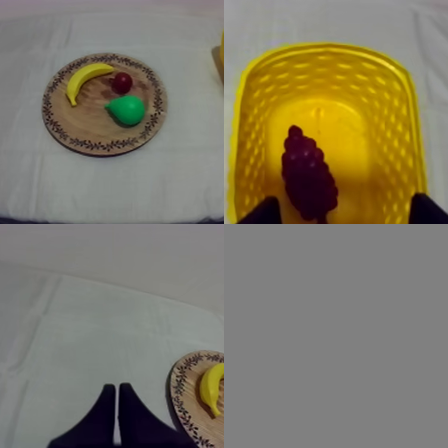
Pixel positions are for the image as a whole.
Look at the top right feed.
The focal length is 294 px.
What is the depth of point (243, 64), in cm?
38.0
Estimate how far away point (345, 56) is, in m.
0.303
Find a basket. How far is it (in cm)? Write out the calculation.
Location: (321, 52)
Endpoints: (228, 156), (423, 156)
Size in the image = 423 - 228 = 195 px
True size ≈ 18.1 cm
Depth = focal length × true size / size in the image = 294 × 18.1 / 195 = 27.3 cm
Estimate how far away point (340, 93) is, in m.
0.361
